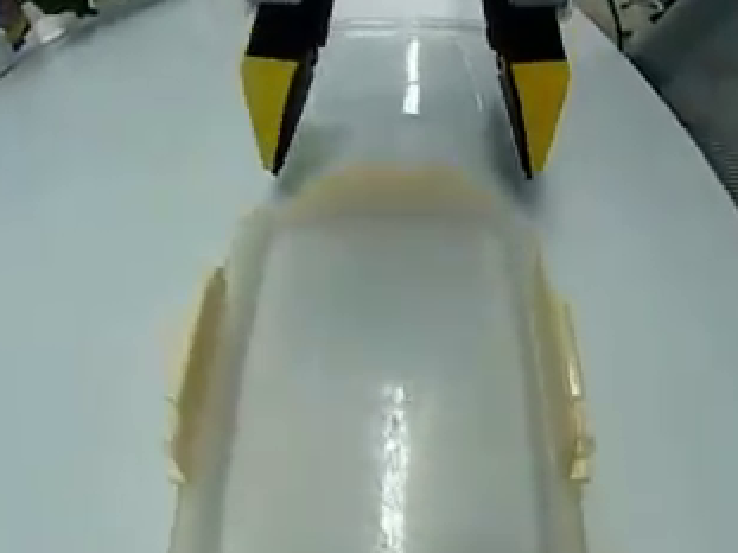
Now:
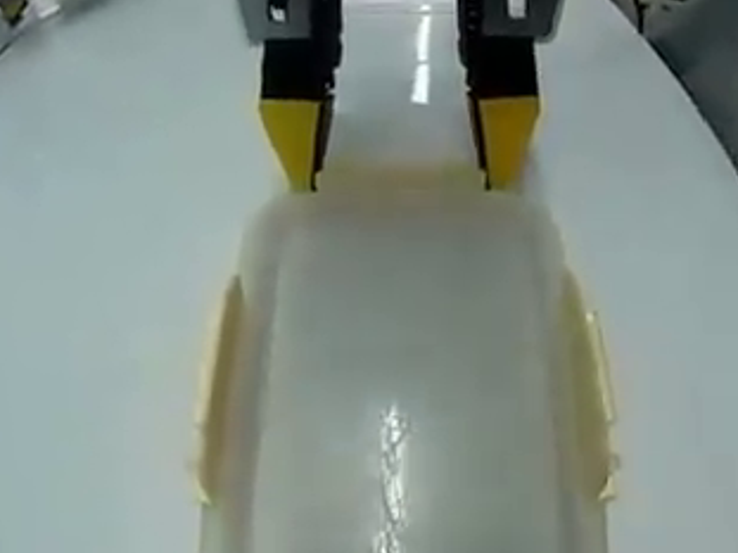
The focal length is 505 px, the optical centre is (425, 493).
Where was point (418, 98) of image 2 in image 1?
[409, 109]
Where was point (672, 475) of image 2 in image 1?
[665, 449]
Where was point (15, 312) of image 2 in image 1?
[11, 309]
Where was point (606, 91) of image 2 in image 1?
[586, 103]
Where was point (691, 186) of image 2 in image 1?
[670, 185]
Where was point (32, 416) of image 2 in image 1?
[22, 405]
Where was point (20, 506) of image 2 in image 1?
[5, 492]
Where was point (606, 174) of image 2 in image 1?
[587, 175]
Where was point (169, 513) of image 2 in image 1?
[153, 493]
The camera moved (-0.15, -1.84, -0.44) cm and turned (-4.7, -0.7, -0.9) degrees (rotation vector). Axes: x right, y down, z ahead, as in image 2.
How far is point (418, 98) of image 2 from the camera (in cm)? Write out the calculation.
In image 1: (409, 109)
Lens distortion: too large to triangulate
Depth ≈ 19.2 cm
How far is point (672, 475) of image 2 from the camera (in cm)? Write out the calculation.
In image 1: (665, 449)
Lens distortion: too large to triangulate
Depth ≈ 14.4 cm
